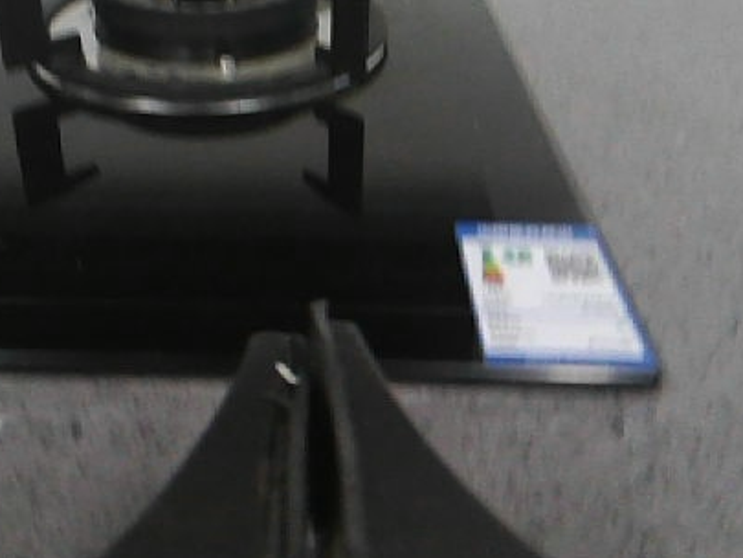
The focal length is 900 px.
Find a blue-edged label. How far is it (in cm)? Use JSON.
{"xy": [553, 294], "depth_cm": 26.7}
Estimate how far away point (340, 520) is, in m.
0.07
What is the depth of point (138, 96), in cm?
37.8
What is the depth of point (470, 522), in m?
0.07
